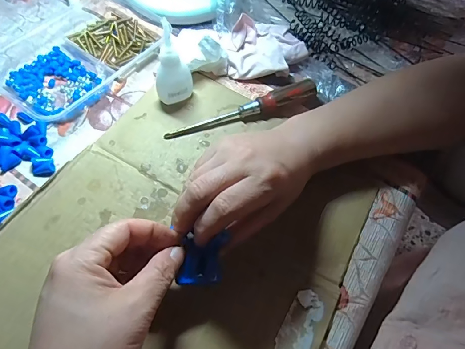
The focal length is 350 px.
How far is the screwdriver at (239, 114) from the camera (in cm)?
34.4
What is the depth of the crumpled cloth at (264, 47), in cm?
38.4
